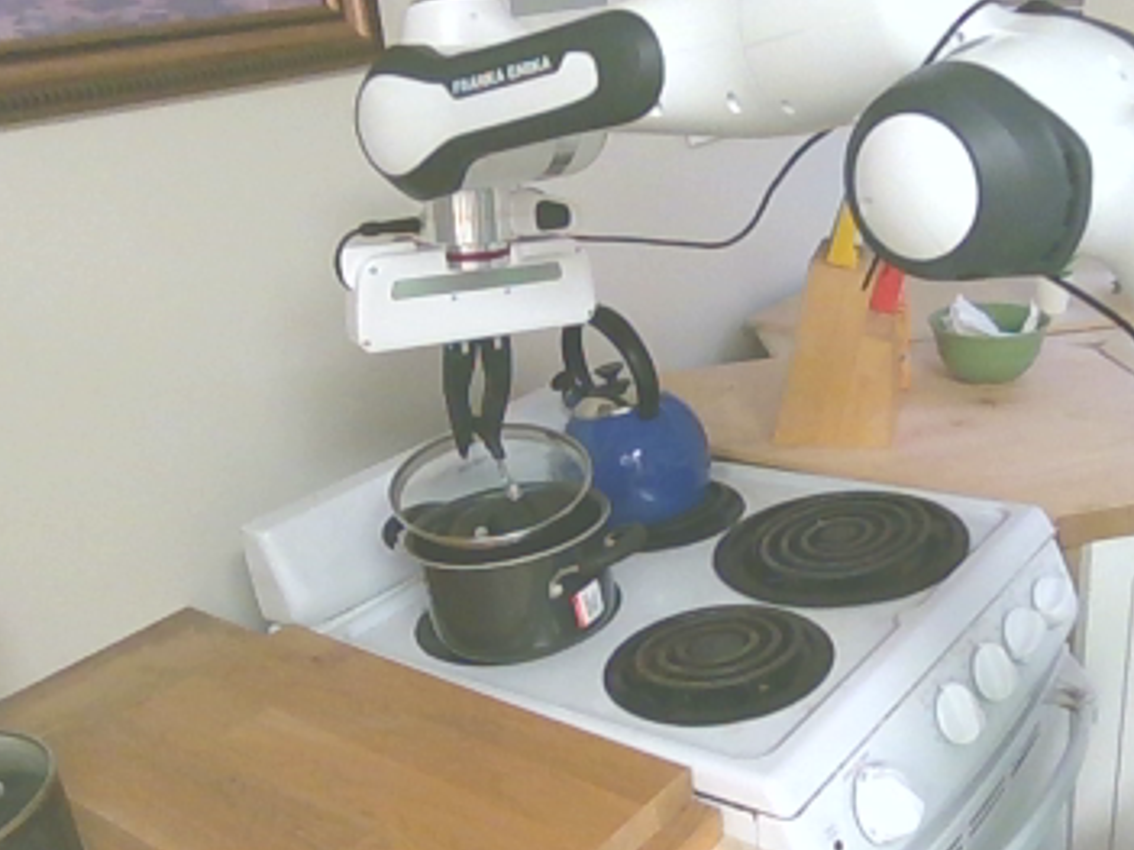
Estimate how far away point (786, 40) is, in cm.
68.7
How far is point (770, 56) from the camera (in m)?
0.697
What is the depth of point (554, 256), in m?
1.033
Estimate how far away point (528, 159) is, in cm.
87.9
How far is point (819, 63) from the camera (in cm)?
68.3
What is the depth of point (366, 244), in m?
0.973
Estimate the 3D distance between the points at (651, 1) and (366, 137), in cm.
22.6
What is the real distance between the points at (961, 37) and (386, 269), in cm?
48.8
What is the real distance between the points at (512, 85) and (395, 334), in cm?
27.9
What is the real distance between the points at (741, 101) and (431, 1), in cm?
31.3
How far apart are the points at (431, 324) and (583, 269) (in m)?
0.131
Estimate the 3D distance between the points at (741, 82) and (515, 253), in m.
0.341
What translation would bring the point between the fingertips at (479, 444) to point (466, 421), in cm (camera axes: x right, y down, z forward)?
-0.6, -1.7, -2.4
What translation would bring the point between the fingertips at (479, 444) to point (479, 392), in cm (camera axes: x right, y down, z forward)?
0.2, -4.2, -1.2
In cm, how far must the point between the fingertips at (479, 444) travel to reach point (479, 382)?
5.2
